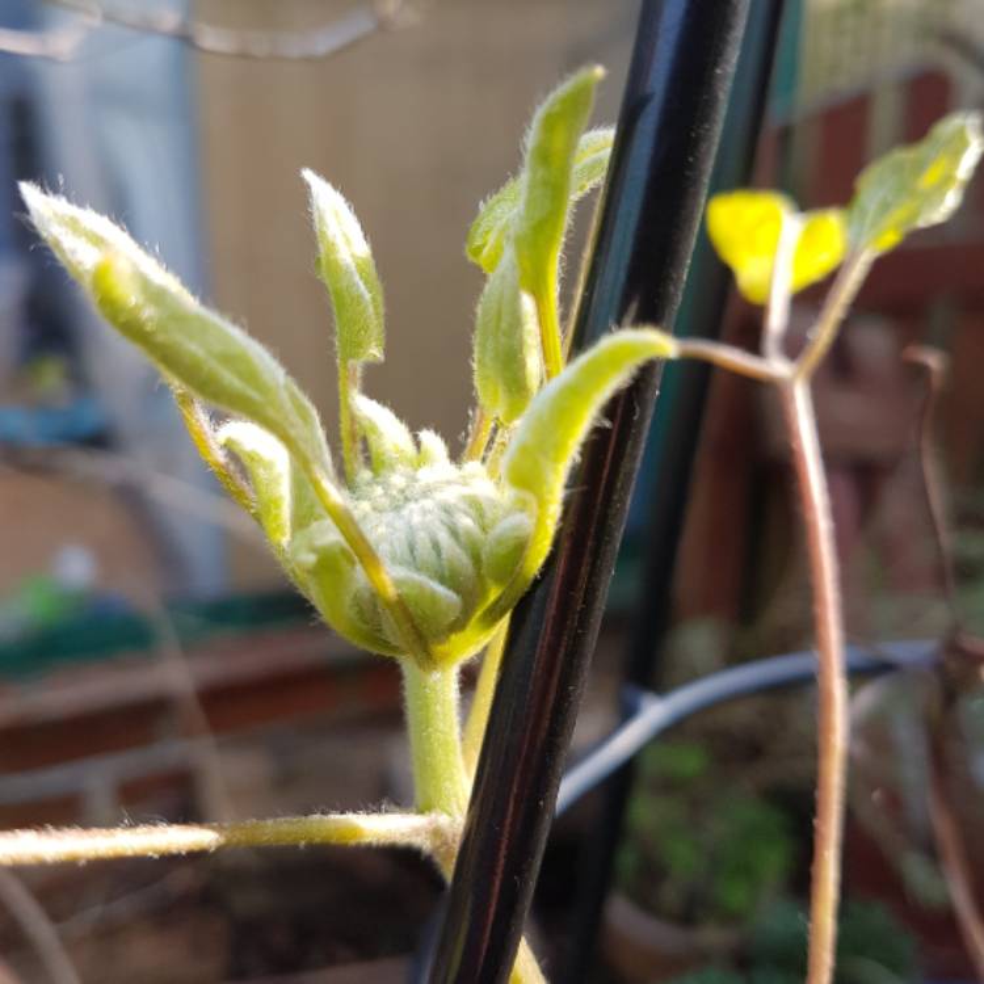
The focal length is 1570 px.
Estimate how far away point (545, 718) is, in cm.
11.3
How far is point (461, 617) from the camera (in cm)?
11.3
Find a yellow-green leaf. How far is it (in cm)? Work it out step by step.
Position in the image: (563, 441)
Edges: (482, 622), (626, 328)
Apparent size = √((626 − 482)² + (622 − 328)²) = 327 px
Physical size ≈ 2.1 cm
Distance from the camera = focal length × physical size / apparent size = 1570 × 2.1 / 327 = 10.1 cm
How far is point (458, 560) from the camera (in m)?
0.112
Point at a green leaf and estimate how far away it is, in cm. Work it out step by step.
Position in the image: (176, 327)
Edges: (21, 190), (331, 469)
Apparent size = √((331 − 21)² + (469 − 190)²) = 417 px
Physical size ≈ 2.7 cm
Distance from the camera = focal length × physical size / apparent size = 1570 × 2.7 / 417 = 10.2 cm
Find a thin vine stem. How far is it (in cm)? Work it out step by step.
Position in the image: (483, 697)
Edges: (469, 774), (504, 618)
Apparent size = √((504 − 469)² + (774 − 618)²) = 160 px
Physical size ≈ 1.3 cm
Distance from the camera = focal length × physical size / apparent size = 1570 × 1.3 / 160 = 12.8 cm
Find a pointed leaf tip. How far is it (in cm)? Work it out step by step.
Position in the image: (347, 274)
Edges: (312, 171), (370, 361)
Apparent size = √((370 − 312)² + (361 − 171)²) = 199 px
Physical size ≈ 1.6 cm
Distance from the camera = focal length × physical size / apparent size = 1570 × 1.6 / 199 = 12.6 cm
